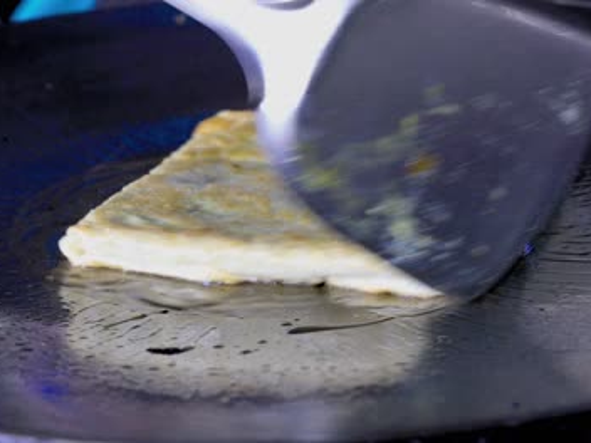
Operator: Depth of the surface at [183, 224] from the viewer? Use a full sentence.
Robot: Along the camera's viewing axis, the surface at [183, 224] is 552 mm out.
Operator: Please estimate how far the surface at [519, 74] lies from the folded triangular pancake at [225, 222]. Use a full sentence.
Robot: The vector from the surface at [519, 74] to the folded triangular pancake at [225, 222] has a length of 117 mm.
Operator: is the camera less than 330 mm away from the folded triangular pancake at [225, 222]
Robot: Nope.
Operator: Say the depth of the surface at [519, 74]. Use a full sentence.
Robot: From the viewpoint of this photo, the surface at [519, 74] is 500 mm away.
